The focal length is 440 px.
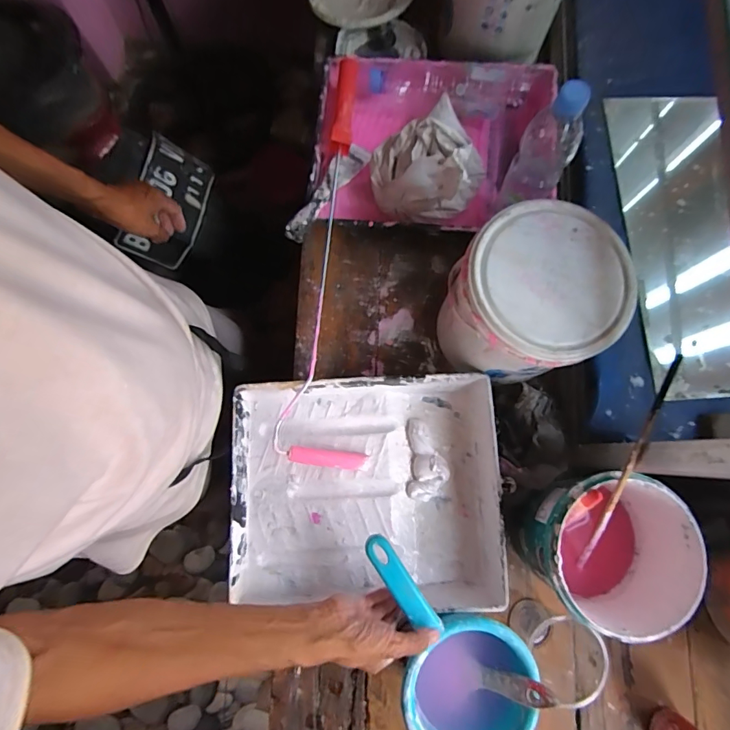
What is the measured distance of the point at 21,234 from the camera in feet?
0.886

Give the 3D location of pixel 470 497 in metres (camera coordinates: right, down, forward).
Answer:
(0.150, 0.186, 0.597)

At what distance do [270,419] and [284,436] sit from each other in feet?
0.113

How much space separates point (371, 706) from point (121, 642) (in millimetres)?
358

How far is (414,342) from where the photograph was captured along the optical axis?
2.136 feet

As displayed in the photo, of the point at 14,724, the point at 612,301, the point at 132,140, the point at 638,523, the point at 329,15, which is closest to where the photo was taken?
the point at 14,724

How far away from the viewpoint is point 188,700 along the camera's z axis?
1198 mm

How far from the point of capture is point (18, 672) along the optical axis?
298 millimetres

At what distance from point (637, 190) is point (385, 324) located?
3.874ft

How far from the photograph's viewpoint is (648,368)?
0.610 metres

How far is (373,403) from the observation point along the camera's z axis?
0.612 meters

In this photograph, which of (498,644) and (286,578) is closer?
(498,644)

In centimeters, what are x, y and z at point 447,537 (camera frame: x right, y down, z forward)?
(11.7, 23.9, 59.1)

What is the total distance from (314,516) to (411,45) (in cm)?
77.2

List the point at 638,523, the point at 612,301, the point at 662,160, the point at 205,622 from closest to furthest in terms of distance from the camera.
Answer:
the point at 205,622 → the point at 612,301 → the point at 638,523 → the point at 662,160

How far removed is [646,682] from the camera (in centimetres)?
55.7

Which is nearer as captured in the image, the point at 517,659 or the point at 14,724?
the point at 14,724

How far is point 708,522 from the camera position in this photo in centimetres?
44.2

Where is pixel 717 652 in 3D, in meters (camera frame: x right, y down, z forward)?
(0.501, 0.408, 0.575)

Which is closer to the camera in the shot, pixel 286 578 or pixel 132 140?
pixel 286 578

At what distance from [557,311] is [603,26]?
655 mm

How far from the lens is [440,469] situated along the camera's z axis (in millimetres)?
586

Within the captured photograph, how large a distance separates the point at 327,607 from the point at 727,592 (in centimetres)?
52.9
